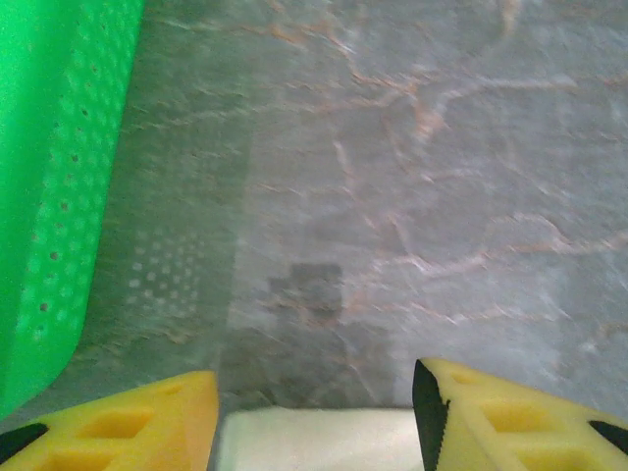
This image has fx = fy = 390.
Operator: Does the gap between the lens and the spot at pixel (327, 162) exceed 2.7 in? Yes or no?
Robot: Yes.
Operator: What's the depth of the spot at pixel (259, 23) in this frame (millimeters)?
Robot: I'd say 169 mm.
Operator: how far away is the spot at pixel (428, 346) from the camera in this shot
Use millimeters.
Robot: 150 mm, roughly.
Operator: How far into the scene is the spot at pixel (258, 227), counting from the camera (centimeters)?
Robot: I'd say 15.6 cm.
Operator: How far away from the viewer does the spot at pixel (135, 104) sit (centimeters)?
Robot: That's 16.3 cm.
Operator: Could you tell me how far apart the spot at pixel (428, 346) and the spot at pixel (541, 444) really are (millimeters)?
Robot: The distance is about 94 mm.
